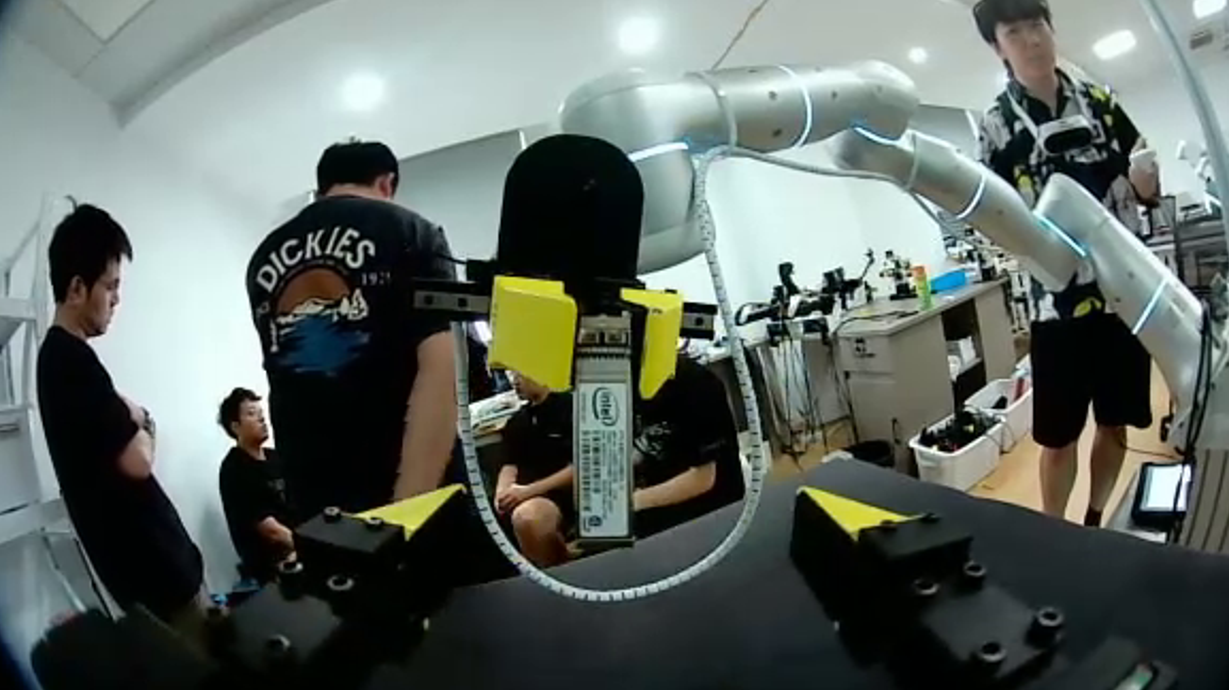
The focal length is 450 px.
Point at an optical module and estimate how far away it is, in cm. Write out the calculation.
Position in the image: (603, 431)
Endpoints: (574, 421), (633, 421)
Size in the image = 633 - 574 = 59 px
True size ~ 1.4 cm
Distance from the camera = focal length * true size / size in the image = 450 * 1.4 / 59 = 10.7 cm
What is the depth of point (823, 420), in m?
2.41
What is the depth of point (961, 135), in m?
3.57
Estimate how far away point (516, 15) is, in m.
1.65
